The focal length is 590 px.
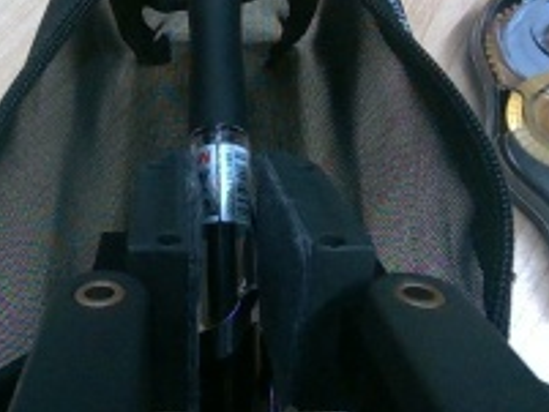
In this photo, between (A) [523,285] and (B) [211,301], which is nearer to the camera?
(B) [211,301]

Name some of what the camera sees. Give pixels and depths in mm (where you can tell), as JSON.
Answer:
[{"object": "black pencil case", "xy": [31, 167]}, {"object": "black pen", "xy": [219, 77], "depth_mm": 125}]

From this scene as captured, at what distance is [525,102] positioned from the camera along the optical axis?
18.1cm

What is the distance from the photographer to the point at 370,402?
0.07 meters

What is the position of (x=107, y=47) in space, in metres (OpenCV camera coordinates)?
(-0.056, -0.053, 0.191)

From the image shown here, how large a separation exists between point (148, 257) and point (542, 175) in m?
0.13

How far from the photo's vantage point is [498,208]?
84 millimetres

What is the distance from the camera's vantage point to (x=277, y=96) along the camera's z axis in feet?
0.62

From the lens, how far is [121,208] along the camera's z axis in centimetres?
17.2

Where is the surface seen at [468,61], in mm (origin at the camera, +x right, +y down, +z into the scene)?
(61, -46, 201)

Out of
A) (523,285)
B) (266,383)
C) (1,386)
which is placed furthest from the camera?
(523,285)

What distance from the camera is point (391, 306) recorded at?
0.07 m

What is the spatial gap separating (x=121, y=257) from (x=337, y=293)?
0.102ft

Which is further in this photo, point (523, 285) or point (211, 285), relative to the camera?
point (523, 285)

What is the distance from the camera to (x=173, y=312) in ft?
0.26

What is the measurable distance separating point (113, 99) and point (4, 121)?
109mm

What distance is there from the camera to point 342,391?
85mm

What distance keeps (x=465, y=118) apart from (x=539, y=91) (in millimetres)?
93
